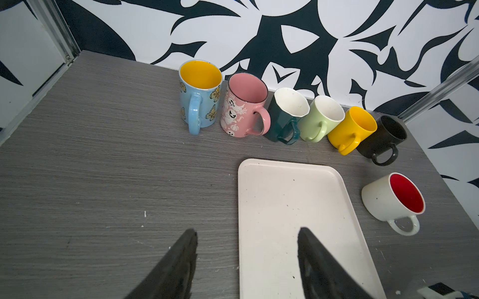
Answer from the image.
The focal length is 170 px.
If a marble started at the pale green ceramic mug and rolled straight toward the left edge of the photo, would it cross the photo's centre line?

yes

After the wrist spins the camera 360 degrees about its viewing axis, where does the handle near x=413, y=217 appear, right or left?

right

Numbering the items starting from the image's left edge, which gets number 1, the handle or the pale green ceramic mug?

the pale green ceramic mug

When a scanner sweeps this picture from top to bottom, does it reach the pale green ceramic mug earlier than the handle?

yes

